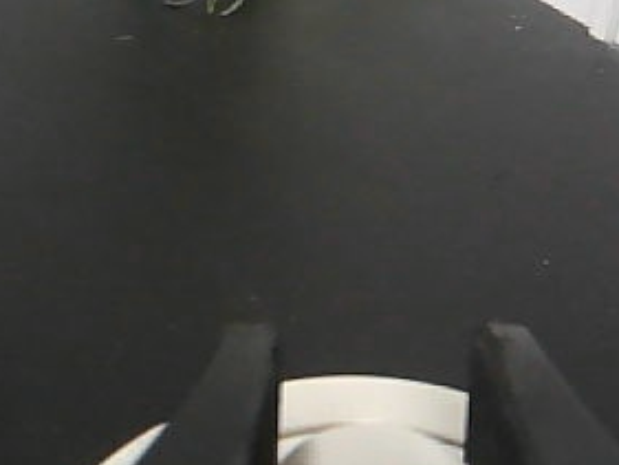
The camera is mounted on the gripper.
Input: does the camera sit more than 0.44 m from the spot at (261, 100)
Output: Yep.
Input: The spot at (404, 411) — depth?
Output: Roughly 16.7 cm.
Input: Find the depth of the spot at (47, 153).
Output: Roughly 75.5 cm.
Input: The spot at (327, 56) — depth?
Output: Roughly 96.2 cm.
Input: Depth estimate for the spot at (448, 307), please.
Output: Roughly 64.1 cm.
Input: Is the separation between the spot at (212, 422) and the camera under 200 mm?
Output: Yep.
